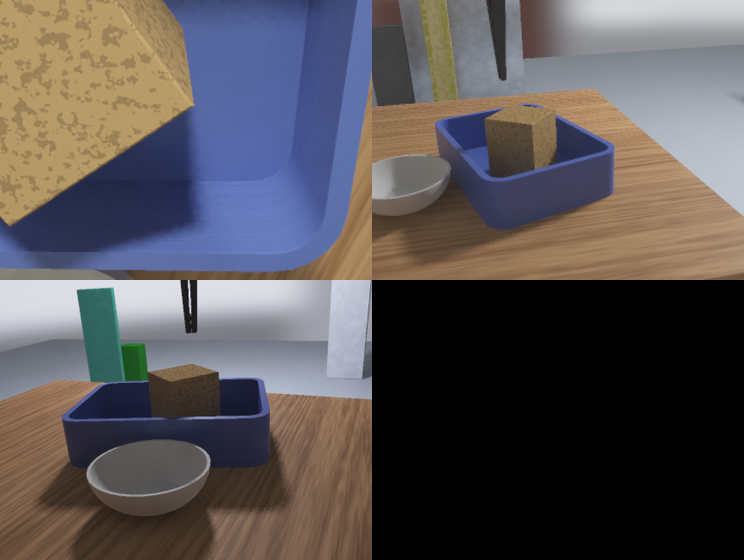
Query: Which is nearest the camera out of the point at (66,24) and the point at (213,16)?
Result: point at (66,24)
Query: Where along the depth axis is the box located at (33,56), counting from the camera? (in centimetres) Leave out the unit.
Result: 14.6
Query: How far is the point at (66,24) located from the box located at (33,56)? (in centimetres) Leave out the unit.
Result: 1.2
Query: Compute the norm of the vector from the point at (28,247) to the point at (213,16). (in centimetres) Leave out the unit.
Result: 11.8
